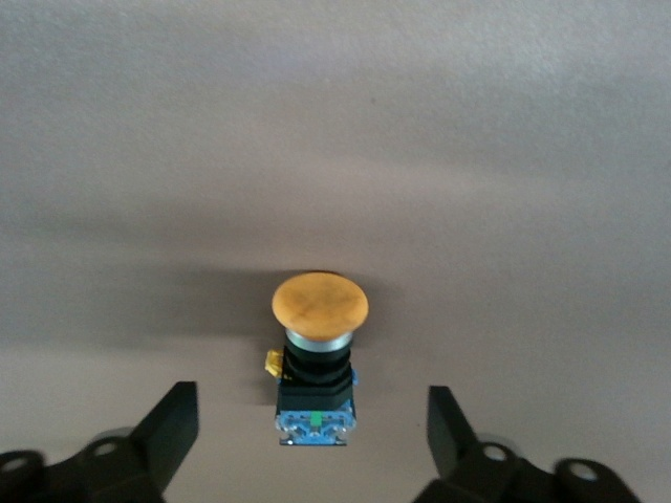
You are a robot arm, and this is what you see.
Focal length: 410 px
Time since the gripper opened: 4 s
- So how far away from us is the spot at x=121, y=39 in this picture, in inches?
- around 5.3 inches
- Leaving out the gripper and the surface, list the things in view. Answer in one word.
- Button
- Find the distance between the button at x=317, y=362 and the spot at x=176, y=222. In inches, please.
- around 3.2 inches
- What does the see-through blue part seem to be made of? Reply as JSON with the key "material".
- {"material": "plastic"}
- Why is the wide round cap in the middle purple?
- It isn't purple; it's yellow-orange.
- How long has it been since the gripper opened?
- It has been 4 seconds since the gripper opened.
